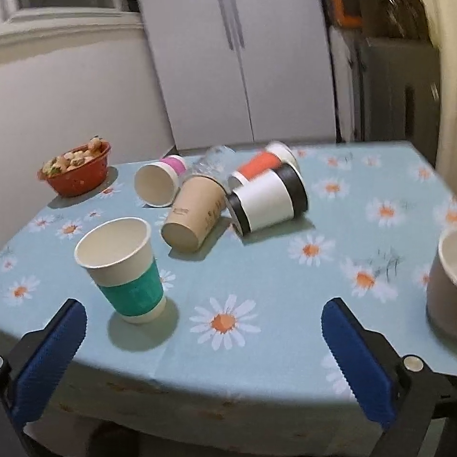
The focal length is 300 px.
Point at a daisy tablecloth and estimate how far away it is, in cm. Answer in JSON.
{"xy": [277, 325], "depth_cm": 25.1}
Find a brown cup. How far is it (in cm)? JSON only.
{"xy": [197, 213], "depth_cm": 35.2}
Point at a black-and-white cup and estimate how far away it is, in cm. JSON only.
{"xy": [268, 198], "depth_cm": 34.3}
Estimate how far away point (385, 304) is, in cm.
23.4
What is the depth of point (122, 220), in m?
0.289
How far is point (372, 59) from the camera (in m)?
0.863
